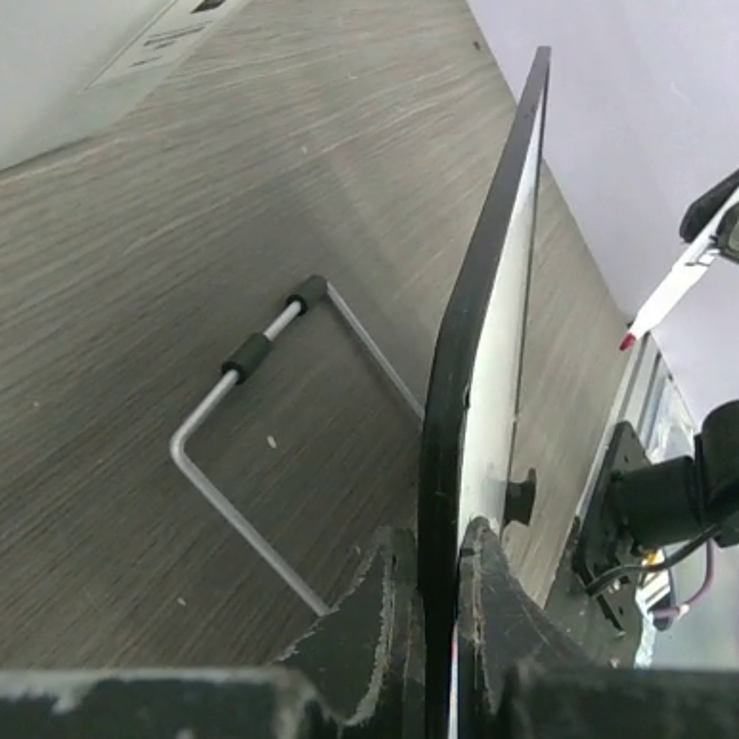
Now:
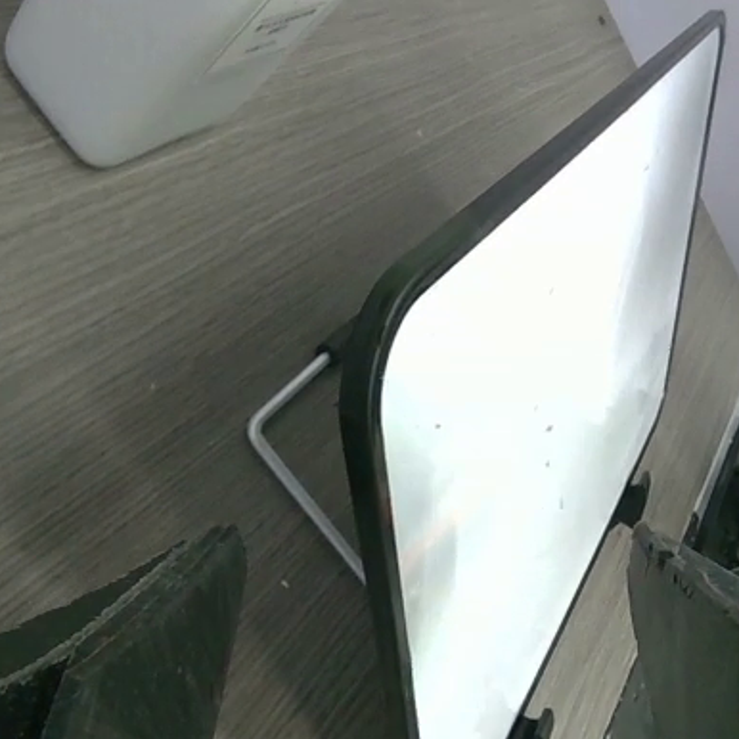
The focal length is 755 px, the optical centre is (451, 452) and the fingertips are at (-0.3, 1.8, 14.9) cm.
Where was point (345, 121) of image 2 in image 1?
[229, 136]
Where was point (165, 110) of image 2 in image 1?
[45, 119]
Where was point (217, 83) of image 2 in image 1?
[100, 94]
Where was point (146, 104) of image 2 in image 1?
[26, 113]
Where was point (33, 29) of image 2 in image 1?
out of view
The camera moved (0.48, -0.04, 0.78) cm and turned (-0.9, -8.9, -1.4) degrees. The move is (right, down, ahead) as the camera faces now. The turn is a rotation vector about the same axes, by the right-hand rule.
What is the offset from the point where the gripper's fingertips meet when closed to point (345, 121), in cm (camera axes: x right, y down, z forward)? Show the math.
Same point in image 1: (229, 136)
Lens distortion: small, but the shift is too small to rely on once the turn is undone
Depth by eye ≈ 34.5 cm
Right of the camera = (x − centre x) × depth / focal length = (345 − 451) × 34.5 / 755 = -4.8 cm
Down from the camera = (y − centre y) × depth / focal length = (121 − 452) × 34.5 / 755 = -15.1 cm
From the fingertips = (right, down, depth) − fingertips = (-4.8, -15.1, 34.5) − (-0.3, 1.8, 14.9) = (-4.5, -16.9, 19.6) cm
Between the fingers? no
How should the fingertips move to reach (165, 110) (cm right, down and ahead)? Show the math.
Same point in image 1: (45, 119)
Lens distortion: small
With the camera's turn undone = (45, 119) rotated by (0.9, 8.9, 1.4) degrees = (191, 119)
Shift in x = 191 − 165 = 26 px
Pixels from centre = 191 − 451 = -260 px
Depth = (focal length × move right − pixels from centre × move ahead) / shift = (755 × 0.48 − (-260) × 0.78) / 26 = (362.4 − (-202.8)) / 26 = 565.2 / 26 = 21.7 cm
Right of the camera ≈ -8.3 cm
Down from the camera ≈ -10.0 cm
From the fingertips = (right, down, depth) − fingertips = (-8.3, -10.0, 21.7) − (-0.3, 1.8, 14.9) = (-8.0, -11.8, 6.8) cm
Between the fingers? no
